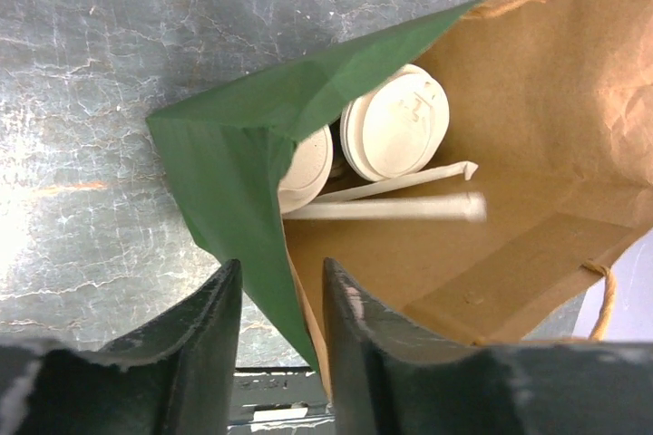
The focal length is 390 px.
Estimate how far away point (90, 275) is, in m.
0.33
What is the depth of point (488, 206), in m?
0.25
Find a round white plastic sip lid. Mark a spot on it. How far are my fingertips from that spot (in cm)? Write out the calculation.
Where the fingertips would meet: pixel (280, 268), depth ≈ 14.9 cm
Round white plastic sip lid: pixel (304, 180), depth ≈ 25.5 cm
Forward = object depth - fingertip depth = 25.5 - 14.9 = 10.6 cm
Right of the fingertips ≈ 1.4 cm
Down from the fingertips ≈ -4.3 cm
Total distance = √(forward² + right² + down²) = √(10.6² + 1.4² + (-4.3)²) = 11.5 cm
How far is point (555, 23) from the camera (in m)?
0.22
